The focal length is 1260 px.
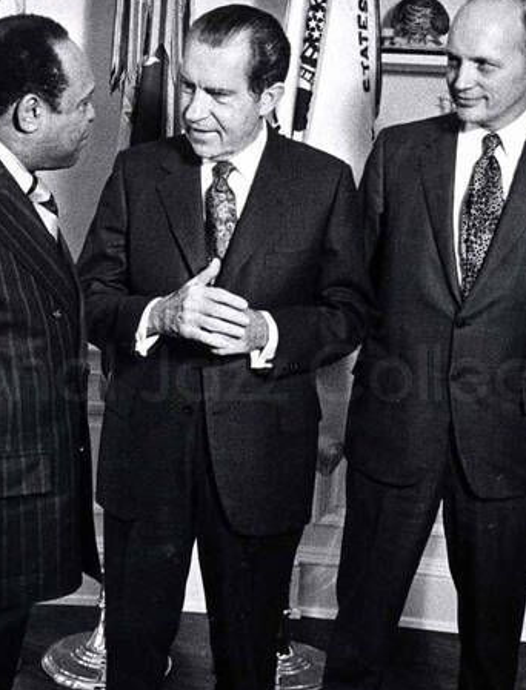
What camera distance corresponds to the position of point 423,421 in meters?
2.26

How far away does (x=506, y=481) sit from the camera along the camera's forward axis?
2271 mm

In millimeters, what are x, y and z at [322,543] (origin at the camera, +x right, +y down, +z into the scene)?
(171, 575, 3657)

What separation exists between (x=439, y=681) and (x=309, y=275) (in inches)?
59.1

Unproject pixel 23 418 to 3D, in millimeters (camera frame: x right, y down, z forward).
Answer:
(-325, 100, 1700)

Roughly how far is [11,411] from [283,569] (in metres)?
0.67

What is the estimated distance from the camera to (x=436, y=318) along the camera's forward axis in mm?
2274

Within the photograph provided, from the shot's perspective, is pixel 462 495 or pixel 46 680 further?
pixel 46 680

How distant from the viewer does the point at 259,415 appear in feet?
6.83

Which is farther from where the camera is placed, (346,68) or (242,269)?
(346,68)

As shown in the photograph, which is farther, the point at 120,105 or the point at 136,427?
the point at 120,105

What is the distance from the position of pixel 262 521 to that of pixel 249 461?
0.34ft

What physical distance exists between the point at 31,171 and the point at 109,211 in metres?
0.43

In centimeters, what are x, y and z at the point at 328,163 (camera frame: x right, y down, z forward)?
(11, -31, 218)

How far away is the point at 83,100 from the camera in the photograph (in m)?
1.79

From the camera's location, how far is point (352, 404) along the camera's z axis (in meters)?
2.37

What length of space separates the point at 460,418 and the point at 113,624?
0.71m

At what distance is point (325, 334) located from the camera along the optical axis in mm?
2128

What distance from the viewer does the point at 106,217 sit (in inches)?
87.7

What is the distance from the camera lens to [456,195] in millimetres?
2305

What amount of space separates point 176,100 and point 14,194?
1.43m
